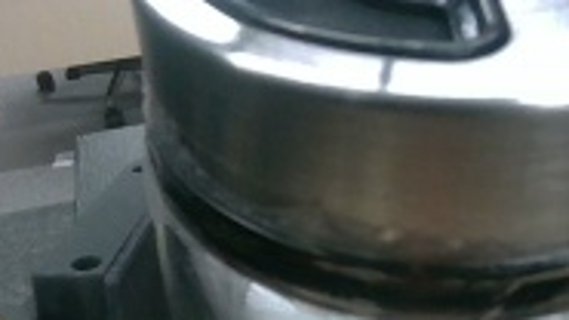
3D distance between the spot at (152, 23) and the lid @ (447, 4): 2.4 cm
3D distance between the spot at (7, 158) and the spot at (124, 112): 35.5 cm
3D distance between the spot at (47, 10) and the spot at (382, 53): 163.1 cm
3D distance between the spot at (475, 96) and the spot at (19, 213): 181.9 cm
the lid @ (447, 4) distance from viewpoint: 5.4 cm
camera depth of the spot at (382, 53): 4.8 cm
